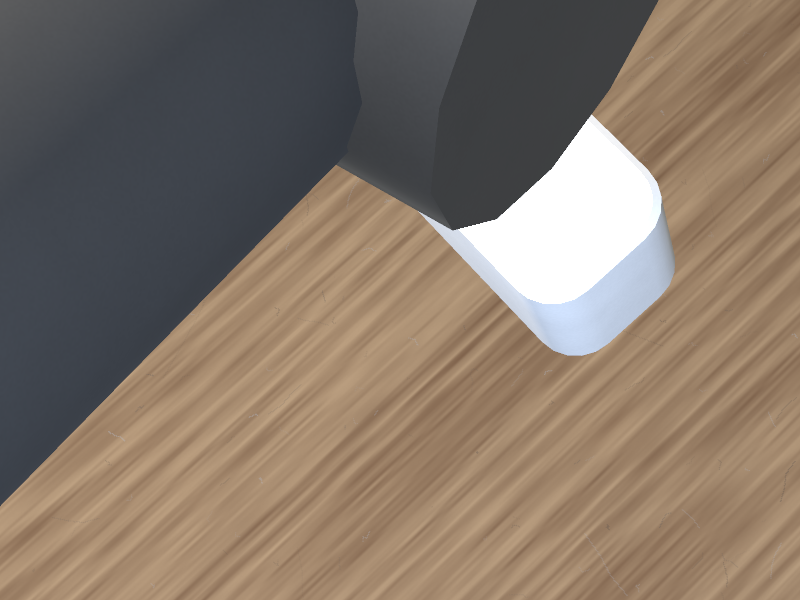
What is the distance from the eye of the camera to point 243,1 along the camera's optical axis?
33.3 cm

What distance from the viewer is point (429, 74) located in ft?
1.140

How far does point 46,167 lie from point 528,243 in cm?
20.7

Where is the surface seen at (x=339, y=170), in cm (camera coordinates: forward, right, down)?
(112.1, -3.4, -7.2)

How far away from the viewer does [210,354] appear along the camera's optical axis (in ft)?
3.529

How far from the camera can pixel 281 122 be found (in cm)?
34.2

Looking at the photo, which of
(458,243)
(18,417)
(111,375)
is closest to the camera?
(18,417)

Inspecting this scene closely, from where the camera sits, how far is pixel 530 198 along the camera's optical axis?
1.637 feet

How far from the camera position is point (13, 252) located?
0.302 meters

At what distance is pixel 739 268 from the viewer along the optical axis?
3.533 feet

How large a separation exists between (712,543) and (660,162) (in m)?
0.221

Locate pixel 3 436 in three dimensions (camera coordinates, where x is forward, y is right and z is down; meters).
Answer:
(0.307, -0.060, 0.021)

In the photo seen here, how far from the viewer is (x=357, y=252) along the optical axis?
1.097m

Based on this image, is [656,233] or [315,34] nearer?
[315,34]

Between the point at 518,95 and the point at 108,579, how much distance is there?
0.687 meters

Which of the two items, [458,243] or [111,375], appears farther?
[458,243]

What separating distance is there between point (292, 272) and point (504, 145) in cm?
70.9

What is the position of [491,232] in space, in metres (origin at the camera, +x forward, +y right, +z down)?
(0.498, 0.023, -0.017)

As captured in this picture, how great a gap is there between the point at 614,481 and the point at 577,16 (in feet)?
2.164

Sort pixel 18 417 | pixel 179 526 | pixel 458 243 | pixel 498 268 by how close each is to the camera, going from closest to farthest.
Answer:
pixel 18 417 → pixel 498 268 → pixel 458 243 → pixel 179 526

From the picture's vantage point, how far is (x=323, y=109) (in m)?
0.351

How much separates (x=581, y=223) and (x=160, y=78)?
0.631 ft
